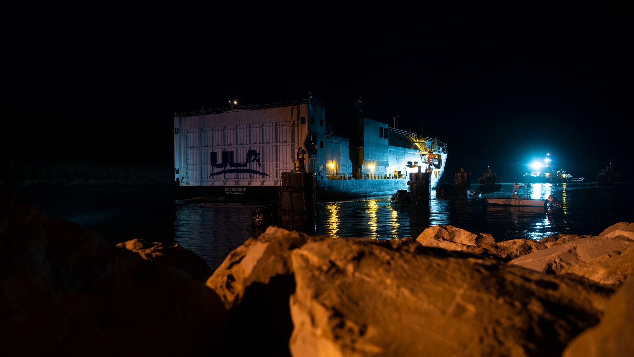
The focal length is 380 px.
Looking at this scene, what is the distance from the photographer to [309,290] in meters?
2.32

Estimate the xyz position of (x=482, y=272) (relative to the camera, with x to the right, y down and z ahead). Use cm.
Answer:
(101, 57, 235)

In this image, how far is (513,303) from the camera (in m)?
2.05

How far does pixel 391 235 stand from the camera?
13961 millimetres

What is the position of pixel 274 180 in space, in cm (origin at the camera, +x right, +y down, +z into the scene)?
(-337, 18, 3088)

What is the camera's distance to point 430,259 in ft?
8.45

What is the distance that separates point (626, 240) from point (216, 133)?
103 ft

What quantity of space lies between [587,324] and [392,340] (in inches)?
39.9

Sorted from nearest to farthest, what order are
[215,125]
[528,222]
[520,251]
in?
[520,251] < [528,222] < [215,125]

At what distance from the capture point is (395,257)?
2.61 m

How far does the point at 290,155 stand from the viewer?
30.7m

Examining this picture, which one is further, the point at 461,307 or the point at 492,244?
the point at 492,244

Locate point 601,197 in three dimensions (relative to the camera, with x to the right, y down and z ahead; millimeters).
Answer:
(29078, 1909, 39281)

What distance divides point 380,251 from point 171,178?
6847cm

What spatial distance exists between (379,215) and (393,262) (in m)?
19.1

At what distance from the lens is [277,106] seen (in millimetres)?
31812

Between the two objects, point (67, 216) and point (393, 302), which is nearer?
point (393, 302)

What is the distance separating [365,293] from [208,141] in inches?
1301

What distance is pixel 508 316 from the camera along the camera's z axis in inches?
77.4

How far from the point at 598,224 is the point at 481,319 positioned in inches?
774

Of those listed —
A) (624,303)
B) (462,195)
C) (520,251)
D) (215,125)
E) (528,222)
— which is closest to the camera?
(624,303)

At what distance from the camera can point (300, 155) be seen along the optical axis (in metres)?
14.9
